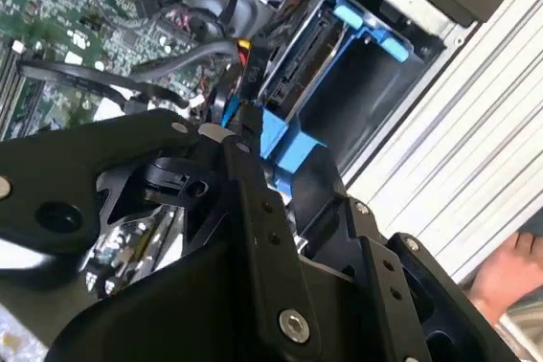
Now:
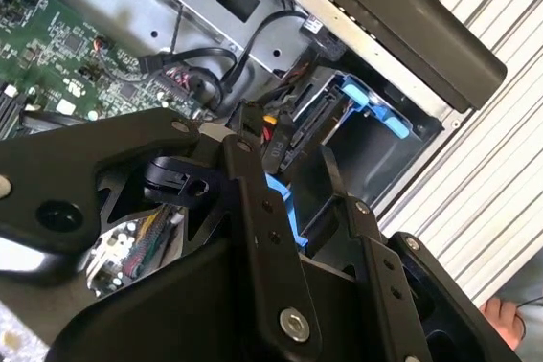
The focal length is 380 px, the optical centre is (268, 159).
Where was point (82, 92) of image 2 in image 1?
[87, 43]
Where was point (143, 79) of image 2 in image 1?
[143, 25]
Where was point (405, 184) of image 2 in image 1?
[406, 110]
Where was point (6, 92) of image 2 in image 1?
[14, 48]
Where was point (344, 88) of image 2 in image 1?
[336, 11]
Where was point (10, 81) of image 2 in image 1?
[16, 37]
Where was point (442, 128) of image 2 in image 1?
[444, 47]
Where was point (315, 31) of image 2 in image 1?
out of view
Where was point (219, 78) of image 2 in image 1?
[217, 16]
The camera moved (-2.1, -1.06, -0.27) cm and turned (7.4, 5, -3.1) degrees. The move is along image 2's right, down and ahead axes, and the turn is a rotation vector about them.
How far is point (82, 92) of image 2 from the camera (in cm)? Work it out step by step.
Match in image 1: (87, 43)
Lens distortion: small
With the camera's turn undone = (87, 43) rotated by (-7.4, -5, 3.1) degrees = (57, 80)
Shift in x = 57 - 82 = -25 px
Pixels from centre = 57 - 268 = -211 px
Depth = (focal length * move right - pixels from centre * move ahead) / shift = (380 * (-2.1) - (-211) * (-0.27)) / (-25) = (-798 - 56.97) / (-25) = -854.97 / (-25) = 34.2 cm
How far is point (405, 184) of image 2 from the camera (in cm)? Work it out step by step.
Match in image 1: (406, 110)
Lens distortion: small
With the camera's turn undone = (406, 110) rotated by (-7.4, -5, 3.1) degrees = (370, 166)
Shift in x = 370 - 405 = -35 px
Pixels from centre = 370 - 268 = 102 px
Depth = (focal length * move right - pixels from centre * move ahead) / shift = (380 * (-2.1) - 102 * (-0.27)) / (-35) = (-798 - (-27.54)) / (-35) = -770.46 / (-35) = 22.0 cm
